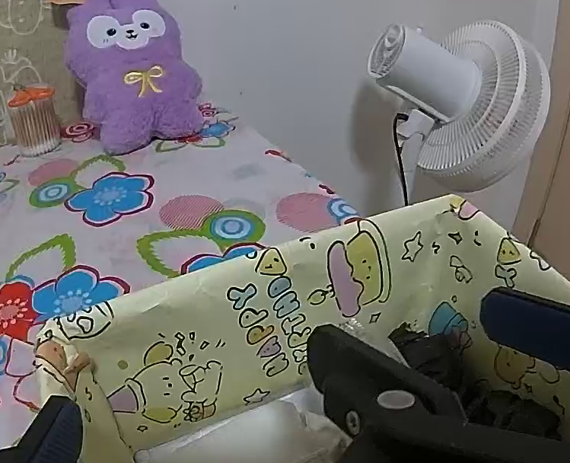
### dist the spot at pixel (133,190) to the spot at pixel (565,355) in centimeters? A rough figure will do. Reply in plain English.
roughly 37 cm

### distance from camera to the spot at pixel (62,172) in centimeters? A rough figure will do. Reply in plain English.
The camera is 45 cm from the spot at pixel (62,172).

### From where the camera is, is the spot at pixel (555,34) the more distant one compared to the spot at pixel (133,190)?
yes

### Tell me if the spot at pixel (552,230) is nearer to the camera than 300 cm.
yes

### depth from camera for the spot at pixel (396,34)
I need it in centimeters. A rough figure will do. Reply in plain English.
62 cm or so.

